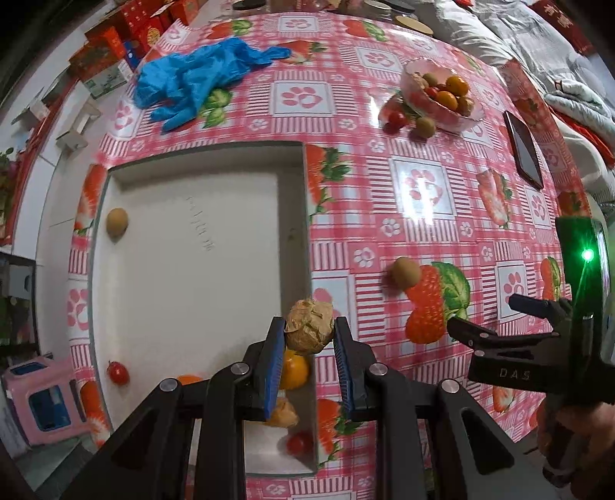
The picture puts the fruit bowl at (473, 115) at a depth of 224 millimeters.
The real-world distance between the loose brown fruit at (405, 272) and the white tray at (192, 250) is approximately 189 millimeters.
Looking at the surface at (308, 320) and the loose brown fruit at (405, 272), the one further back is the loose brown fruit at (405, 272).
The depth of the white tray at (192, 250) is 196 millimeters.
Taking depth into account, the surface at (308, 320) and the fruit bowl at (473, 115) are 346 millimeters apart.
